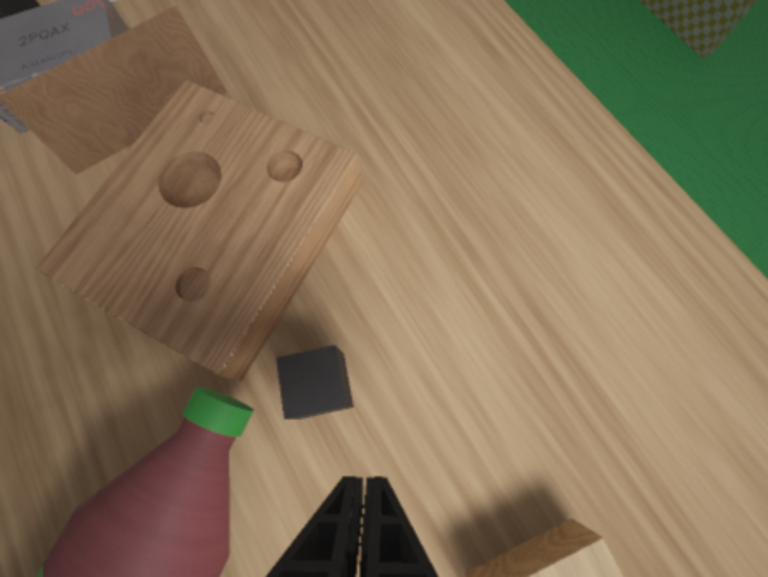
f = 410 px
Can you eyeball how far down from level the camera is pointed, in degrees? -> 72
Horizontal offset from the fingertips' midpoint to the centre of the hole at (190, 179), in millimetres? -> 193
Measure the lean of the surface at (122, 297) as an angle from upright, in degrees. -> 90
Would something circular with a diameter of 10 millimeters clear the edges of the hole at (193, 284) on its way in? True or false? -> true
